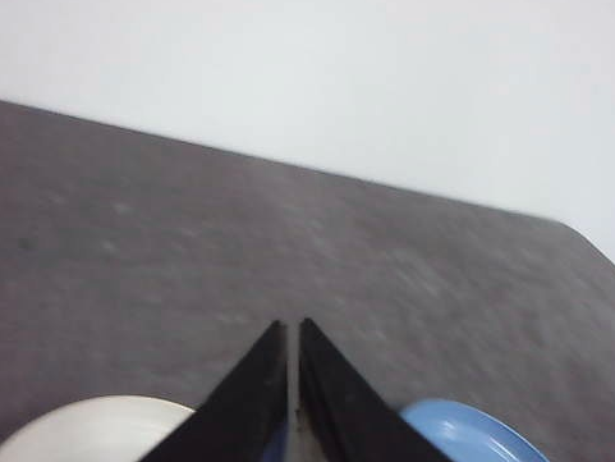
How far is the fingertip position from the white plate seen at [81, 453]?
About 34.0 cm from the white plate seen at [81, 453].
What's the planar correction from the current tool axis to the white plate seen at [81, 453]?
To line the gripper up with the white plate seen at [81, 453] in its own frame, it should move 14.5 cm left and 23.0 cm down.
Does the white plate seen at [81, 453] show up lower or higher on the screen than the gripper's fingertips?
The white plate seen at [81, 453] is lower in the image.
